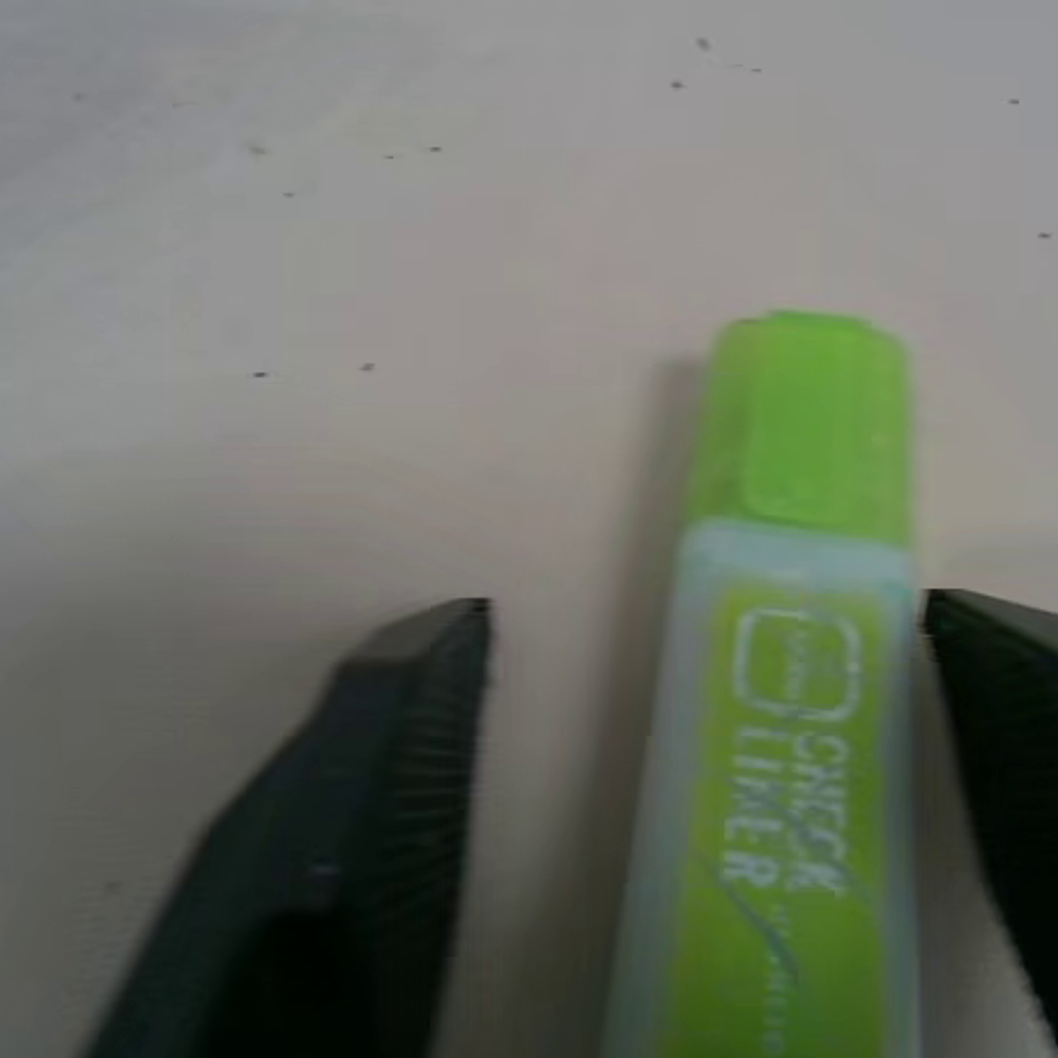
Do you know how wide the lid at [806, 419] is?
Approx. 2.6 cm.

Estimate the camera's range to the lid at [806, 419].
Approx. 11.0 cm.

